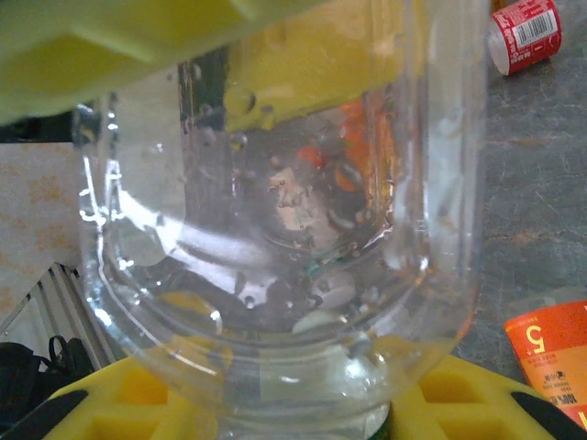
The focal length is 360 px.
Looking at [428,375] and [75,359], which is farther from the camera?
[75,359]

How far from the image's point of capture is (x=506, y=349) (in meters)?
0.266

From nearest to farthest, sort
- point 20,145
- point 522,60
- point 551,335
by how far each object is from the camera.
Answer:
point 551,335, point 522,60, point 20,145

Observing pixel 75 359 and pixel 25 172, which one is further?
pixel 25 172

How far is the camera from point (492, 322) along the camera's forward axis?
27.9cm

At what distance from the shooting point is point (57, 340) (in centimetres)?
52.2

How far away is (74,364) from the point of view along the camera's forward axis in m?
0.474

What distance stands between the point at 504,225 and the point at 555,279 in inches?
2.25

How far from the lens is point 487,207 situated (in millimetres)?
324

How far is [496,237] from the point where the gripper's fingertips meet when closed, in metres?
0.276

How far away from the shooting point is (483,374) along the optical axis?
6.9 centimetres

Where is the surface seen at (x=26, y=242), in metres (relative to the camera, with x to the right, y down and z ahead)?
(-0.476, 0.045, 0.624)

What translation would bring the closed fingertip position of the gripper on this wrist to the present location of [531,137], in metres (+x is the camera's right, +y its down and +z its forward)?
(0.221, -0.111, 0.242)

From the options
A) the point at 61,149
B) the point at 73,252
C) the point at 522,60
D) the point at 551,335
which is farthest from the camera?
the point at 73,252

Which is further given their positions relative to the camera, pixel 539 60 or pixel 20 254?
pixel 20 254

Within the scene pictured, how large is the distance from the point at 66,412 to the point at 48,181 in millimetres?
682

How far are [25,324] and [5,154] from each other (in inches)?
11.37

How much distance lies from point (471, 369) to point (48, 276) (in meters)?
0.762

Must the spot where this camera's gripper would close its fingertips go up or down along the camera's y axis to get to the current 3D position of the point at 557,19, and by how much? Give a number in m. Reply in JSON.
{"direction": "up", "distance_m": 0.216}

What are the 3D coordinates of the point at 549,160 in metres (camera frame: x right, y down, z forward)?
(0.226, -0.050, 0.317)

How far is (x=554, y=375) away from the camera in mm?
202

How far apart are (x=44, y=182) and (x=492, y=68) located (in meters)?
0.687

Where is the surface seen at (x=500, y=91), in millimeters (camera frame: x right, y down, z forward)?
(215, -133, 376)

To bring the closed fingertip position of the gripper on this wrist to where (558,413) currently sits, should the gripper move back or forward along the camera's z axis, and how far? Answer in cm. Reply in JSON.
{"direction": "back", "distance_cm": 3.6}

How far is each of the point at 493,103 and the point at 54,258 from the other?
0.749 meters

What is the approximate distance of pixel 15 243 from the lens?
24.09 inches

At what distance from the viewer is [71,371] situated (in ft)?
1.529
